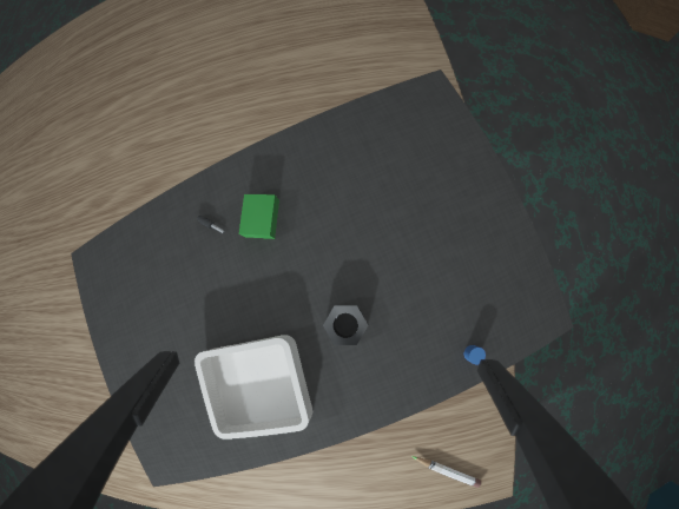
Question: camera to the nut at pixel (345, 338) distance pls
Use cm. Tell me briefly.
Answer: About 32.1 centimeters.

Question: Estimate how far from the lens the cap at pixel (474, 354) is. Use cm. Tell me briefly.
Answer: It's 30.9 centimeters away.

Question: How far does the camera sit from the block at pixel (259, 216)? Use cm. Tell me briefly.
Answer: It's 34.4 centimeters away.

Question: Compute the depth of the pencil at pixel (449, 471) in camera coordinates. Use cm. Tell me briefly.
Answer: Close to 30.3 centimeters.

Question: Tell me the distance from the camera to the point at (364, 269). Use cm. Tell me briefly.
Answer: Looks like 34.9 centimeters.

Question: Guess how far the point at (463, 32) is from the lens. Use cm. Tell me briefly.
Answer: It's 115.3 centimeters away.

